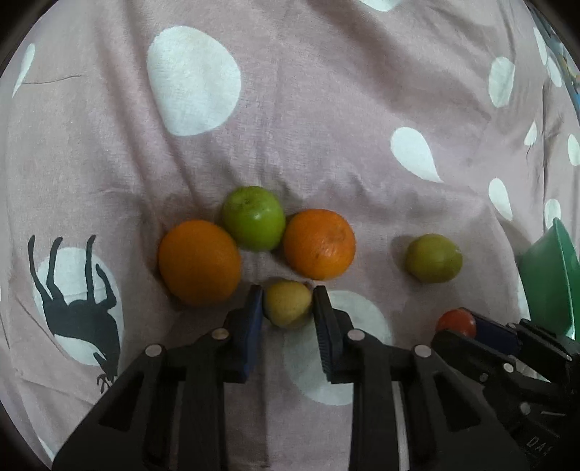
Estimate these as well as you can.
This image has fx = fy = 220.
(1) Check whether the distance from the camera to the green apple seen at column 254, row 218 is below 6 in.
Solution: yes
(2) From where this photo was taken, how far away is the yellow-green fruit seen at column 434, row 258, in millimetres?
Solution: about 126 mm
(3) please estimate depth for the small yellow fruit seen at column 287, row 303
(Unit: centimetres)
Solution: about 10.5 cm
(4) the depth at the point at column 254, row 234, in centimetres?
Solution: about 11.2 cm
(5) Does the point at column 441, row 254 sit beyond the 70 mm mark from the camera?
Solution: yes
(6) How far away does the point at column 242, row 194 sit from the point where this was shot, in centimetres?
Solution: about 11.3 cm
